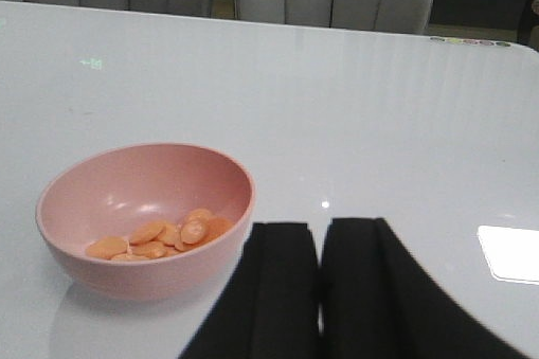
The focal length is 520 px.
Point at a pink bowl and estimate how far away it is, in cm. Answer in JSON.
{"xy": [132, 185], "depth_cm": 38.8}
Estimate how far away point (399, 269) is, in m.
0.096
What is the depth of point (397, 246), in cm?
10.5
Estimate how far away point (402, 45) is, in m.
0.837
